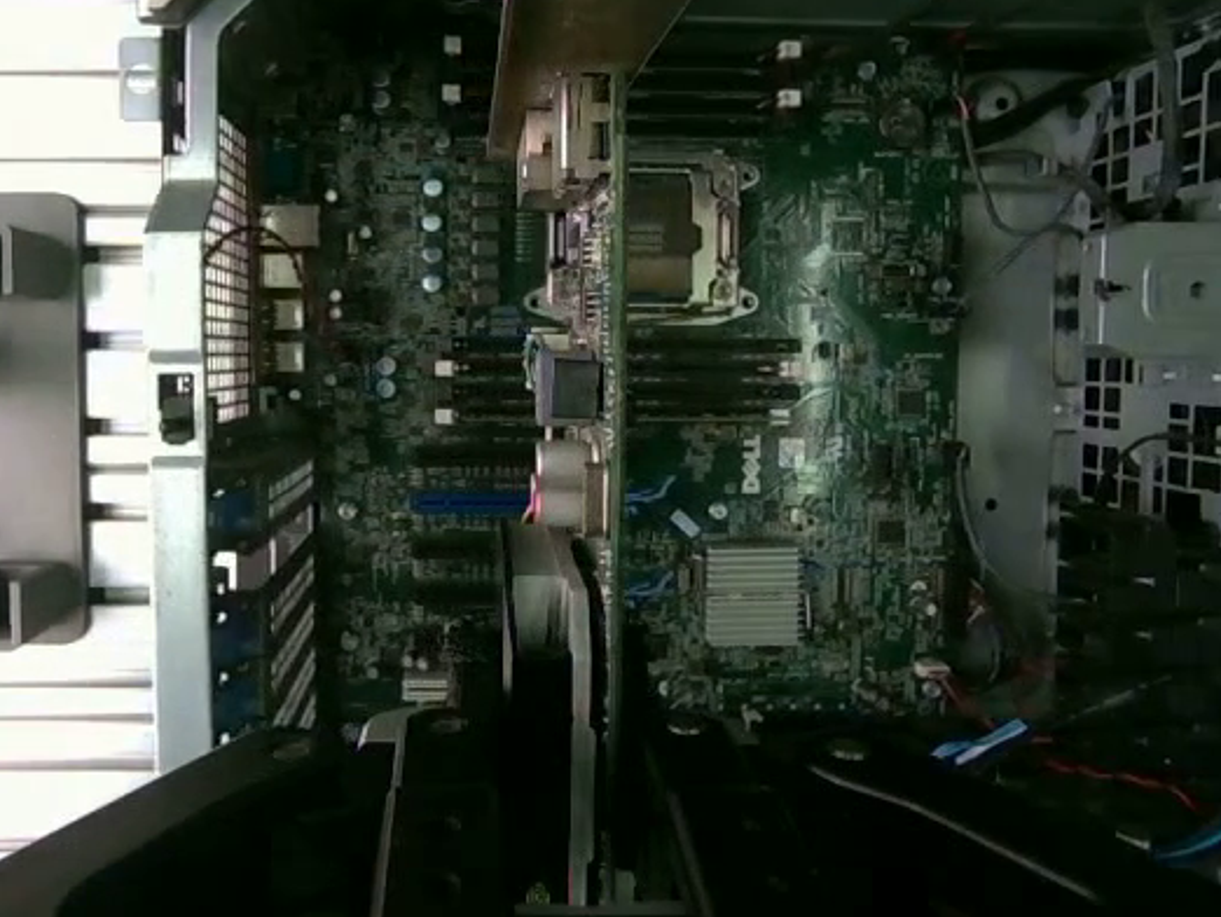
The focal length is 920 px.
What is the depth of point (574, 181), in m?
0.136
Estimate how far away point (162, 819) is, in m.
0.086
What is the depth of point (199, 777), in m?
0.094
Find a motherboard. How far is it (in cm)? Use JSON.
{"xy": [775, 403], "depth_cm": 40.8}
